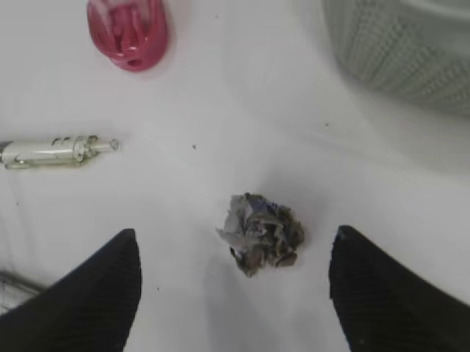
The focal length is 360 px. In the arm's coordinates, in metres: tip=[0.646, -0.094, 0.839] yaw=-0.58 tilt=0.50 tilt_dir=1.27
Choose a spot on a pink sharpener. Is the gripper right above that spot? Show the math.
Pink sharpener: at (128, 28)
Spot straight below the gripper: (241, 226)
Error right in the image ≈ -0.057 m
Error up in the image ≈ 0.094 m
Image right, in the arm's axes = (cos(yaw), sin(yaw)) = (cos(-0.58), sin(-0.58)) = (0.836, -0.548)
Image up, in the arm's axes = (-sin(yaw), cos(yaw)) = (0.548, 0.836)
Move = error right × image right + error up × image up = -0.057 × (0.836, -0.548) + 0.094 × (0.548, 0.836) = (0.004, 0.110) m
New position = tip + move = (0.646, -0.094) + (0.004, 0.110) = (0.650, 0.016) m
Length of the move = √(0.004² + 0.110²) = 0.110 m
Lined up (within 0.02 m)? 0.110 ≥ 0.02, so no
